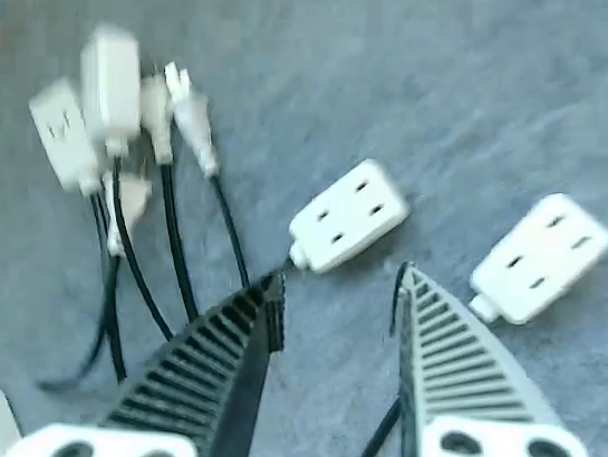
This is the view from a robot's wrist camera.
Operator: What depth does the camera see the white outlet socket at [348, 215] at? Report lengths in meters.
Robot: 0.224 meters or so.
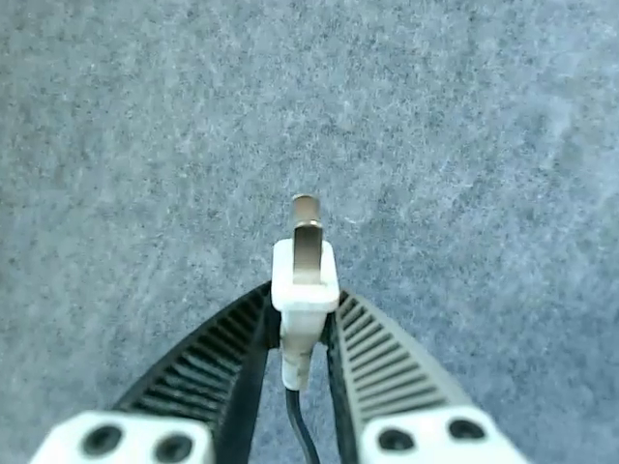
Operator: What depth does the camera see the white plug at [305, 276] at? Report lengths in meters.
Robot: 0.106 meters or so.
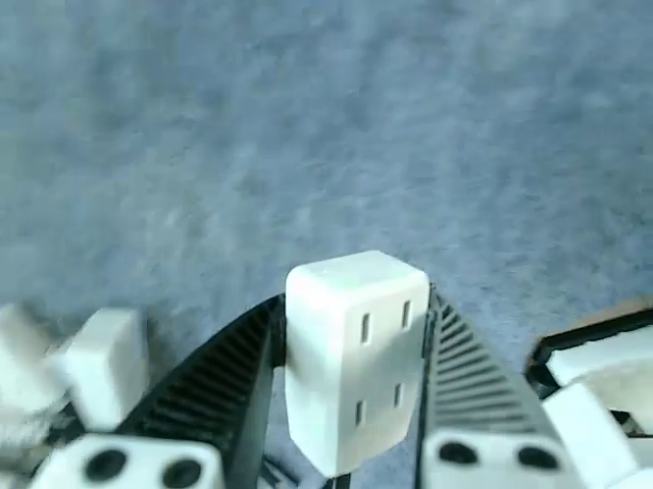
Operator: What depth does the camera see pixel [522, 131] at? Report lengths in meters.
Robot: 0.185 meters or so.
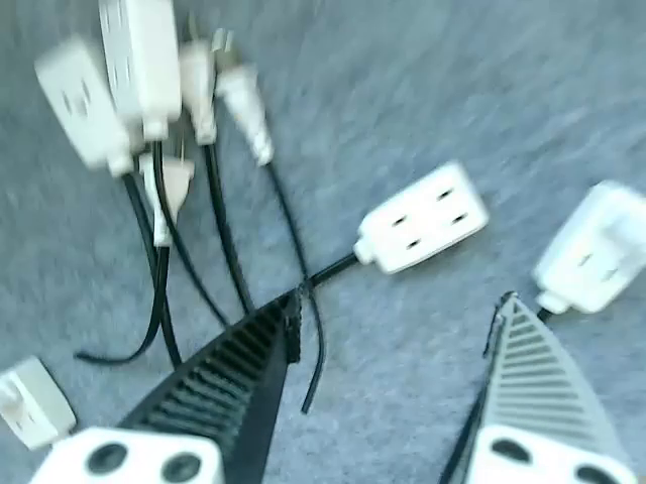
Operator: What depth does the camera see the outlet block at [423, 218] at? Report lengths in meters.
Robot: 0.209 meters or so.
